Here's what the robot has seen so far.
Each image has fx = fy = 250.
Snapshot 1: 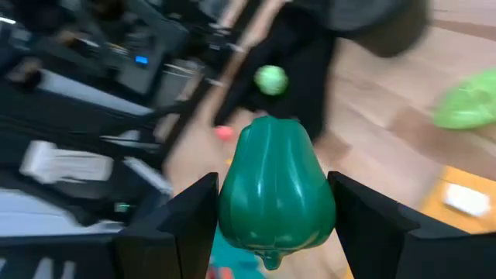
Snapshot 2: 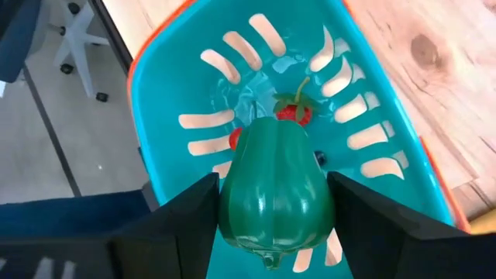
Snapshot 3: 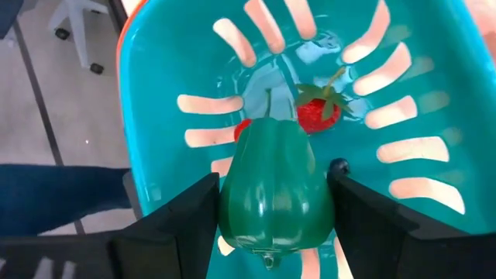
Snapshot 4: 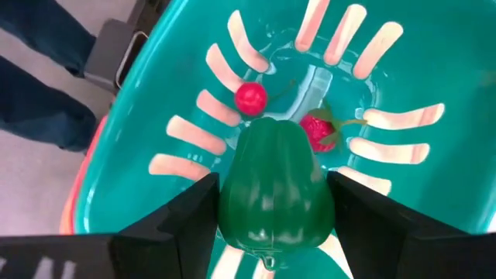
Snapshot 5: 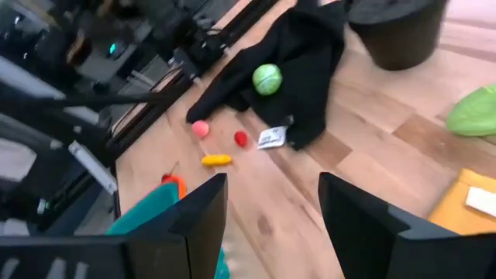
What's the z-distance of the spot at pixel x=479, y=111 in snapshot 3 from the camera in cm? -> 8.6
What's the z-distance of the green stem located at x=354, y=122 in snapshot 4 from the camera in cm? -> 20.1
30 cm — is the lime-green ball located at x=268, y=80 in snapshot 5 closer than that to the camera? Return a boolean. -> false
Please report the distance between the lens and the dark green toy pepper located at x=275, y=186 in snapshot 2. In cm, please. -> 8.6
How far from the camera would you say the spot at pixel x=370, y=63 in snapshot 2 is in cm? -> 12.2
